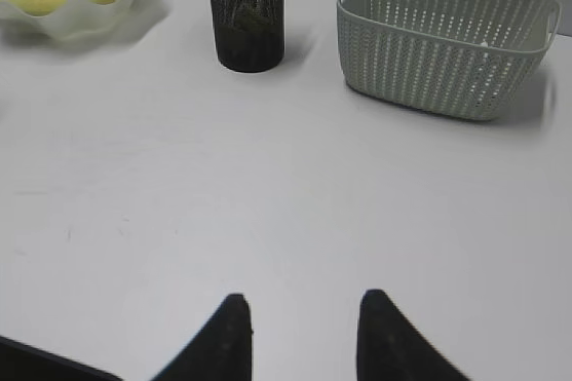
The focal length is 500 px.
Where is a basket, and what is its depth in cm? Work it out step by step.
Position in the image: (449, 51)
Endpoints: (340, 61), (540, 61)
Apparent span = 540 - 340 = 200 px
True span ≈ 18.3 cm
Depth = focal length * true span / apparent span = 500 * 18.3 / 200 = 45.8 cm
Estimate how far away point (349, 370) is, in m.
0.341
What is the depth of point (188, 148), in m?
0.468
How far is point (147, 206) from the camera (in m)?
0.423
